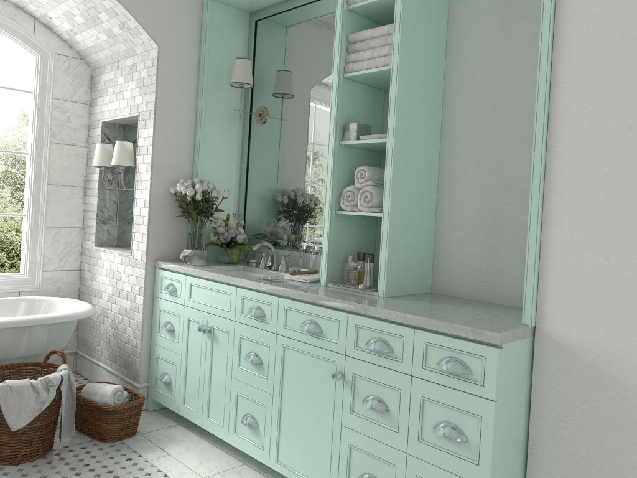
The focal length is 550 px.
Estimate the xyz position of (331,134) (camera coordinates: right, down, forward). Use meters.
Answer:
(0.08, -0.49, 3.29)

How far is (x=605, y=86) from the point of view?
2.22 meters

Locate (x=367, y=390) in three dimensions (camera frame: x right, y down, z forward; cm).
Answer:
(24, 84, 266)

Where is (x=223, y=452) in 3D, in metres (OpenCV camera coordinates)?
(-0.61, 1.52, 3.55)

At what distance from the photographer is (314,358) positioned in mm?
2932

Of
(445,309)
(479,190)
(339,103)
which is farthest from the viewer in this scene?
(339,103)

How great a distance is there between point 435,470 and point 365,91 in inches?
85.6

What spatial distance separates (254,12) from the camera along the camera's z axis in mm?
4601

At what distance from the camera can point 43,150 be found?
473cm

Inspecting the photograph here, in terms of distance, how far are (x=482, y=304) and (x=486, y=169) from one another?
738mm

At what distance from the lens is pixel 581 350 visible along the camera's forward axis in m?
2.25

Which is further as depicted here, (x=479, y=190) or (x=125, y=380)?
(x=125, y=380)

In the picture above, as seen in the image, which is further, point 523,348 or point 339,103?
point 339,103

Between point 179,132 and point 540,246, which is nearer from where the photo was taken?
point 540,246

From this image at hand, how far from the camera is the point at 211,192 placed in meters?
4.10

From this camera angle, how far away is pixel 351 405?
2.73 meters

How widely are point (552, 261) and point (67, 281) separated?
4.15 m

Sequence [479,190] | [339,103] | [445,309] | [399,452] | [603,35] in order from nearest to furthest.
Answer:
[603,35], [399,452], [445,309], [479,190], [339,103]

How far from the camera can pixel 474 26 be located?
3.13 m

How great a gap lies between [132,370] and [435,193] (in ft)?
8.76

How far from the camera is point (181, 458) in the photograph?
3427 mm

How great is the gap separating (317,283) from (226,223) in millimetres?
1181

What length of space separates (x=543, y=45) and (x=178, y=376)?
10.2 ft
